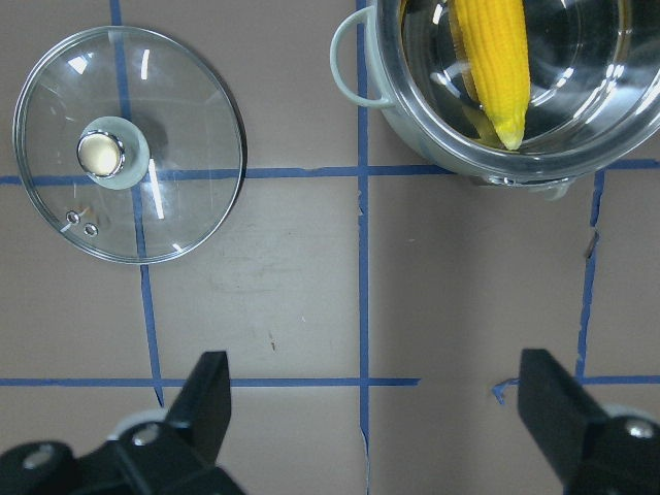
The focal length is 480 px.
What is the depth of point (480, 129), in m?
0.43
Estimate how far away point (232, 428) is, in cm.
56.1
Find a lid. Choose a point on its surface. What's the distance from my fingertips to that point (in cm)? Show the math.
Where the fingertips would meet: at (373, 362), depth ≈ 15.9 cm
Lid: at (166, 196), depth ≈ 50.4 cm
Forward = object depth − fingertip depth = 50.4 − 15.9 = 34.5 cm
Right of the fingertips ≈ -19.1 cm
Down from the fingertips ≈ -9.0 cm
Total distance = √(forward² + right² + down²) = √(34.5² + (-19.1)² + (-9.0)²) = 40.4 cm
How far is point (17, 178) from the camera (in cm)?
50.7
